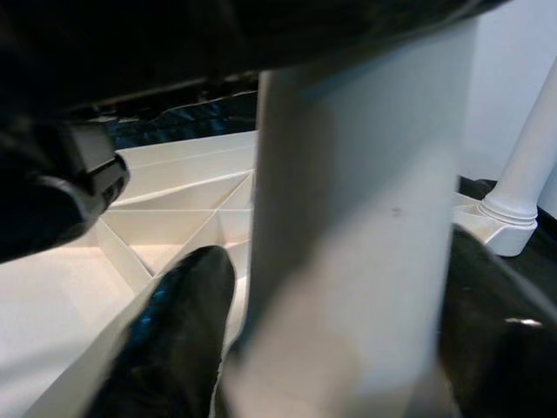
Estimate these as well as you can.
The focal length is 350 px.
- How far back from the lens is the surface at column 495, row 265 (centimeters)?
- The depth is 6.5 centimeters.
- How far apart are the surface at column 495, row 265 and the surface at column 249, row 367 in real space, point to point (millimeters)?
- About 53 millimeters.
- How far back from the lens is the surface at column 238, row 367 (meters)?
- Looks like 0.077 meters.
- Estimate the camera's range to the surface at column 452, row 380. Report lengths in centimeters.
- 6.6 centimeters from the camera.
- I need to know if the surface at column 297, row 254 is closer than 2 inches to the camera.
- No.
